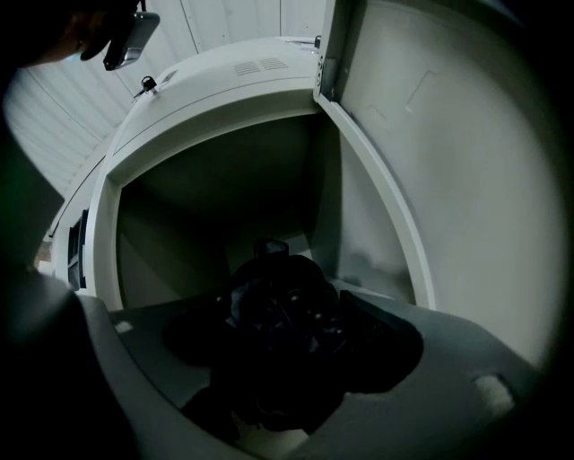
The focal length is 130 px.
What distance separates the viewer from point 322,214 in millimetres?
241

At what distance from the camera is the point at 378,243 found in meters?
0.11

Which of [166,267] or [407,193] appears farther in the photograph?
[166,267]

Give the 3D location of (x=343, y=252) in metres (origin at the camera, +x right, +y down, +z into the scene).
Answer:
(0.087, 0.040, 0.197)

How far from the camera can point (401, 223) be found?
0.06m

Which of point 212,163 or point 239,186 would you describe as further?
point 239,186

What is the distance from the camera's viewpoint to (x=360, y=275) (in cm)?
16.0

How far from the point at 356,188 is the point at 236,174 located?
7.27 inches

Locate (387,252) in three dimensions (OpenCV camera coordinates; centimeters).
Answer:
(8.8, 2.2, 10.2)

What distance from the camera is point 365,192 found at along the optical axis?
0.11 metres

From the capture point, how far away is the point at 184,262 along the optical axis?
22.4cm

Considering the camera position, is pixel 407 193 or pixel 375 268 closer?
pixel 407 193

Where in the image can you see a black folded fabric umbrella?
(278, 305)

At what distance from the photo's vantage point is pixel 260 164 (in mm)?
210

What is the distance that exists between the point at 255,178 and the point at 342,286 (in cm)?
24.8

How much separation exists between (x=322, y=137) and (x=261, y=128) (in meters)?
0.08

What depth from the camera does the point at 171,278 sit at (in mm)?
179

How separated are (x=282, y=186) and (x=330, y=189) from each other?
14.2 cm
